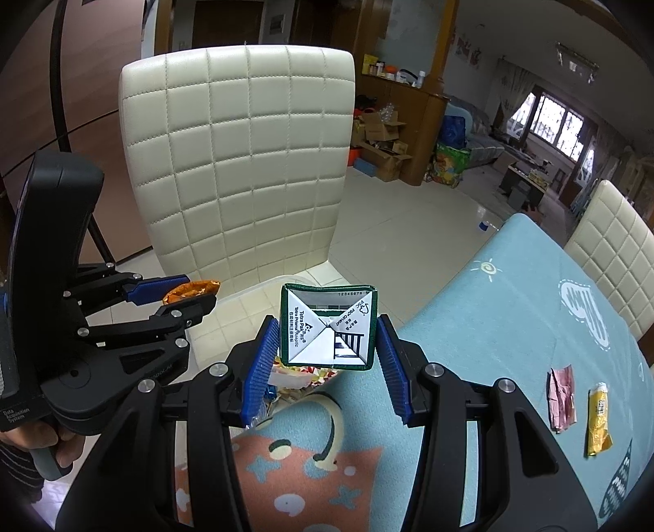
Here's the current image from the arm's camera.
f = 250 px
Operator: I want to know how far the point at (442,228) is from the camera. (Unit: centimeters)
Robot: 166.1 cm.
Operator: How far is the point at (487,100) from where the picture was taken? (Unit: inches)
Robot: 142.4 in.
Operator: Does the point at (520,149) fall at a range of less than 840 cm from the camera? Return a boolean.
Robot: True
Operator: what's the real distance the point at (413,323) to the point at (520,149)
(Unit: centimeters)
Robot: 574.7 cm.
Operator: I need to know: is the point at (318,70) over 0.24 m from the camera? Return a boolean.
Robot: True
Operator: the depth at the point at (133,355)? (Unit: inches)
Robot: 3.3 in.
